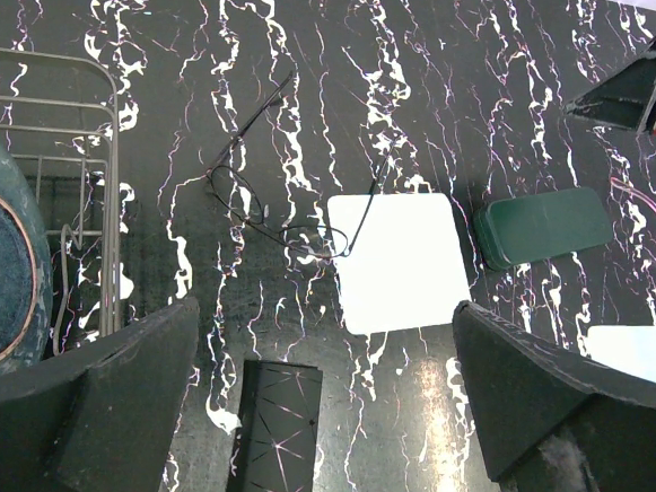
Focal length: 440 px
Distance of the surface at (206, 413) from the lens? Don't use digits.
Three hundred forty-two millimetres.
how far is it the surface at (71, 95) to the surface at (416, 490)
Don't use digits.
Four hundred fifty-four millimetres.
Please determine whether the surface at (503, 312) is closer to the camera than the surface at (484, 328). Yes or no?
No.
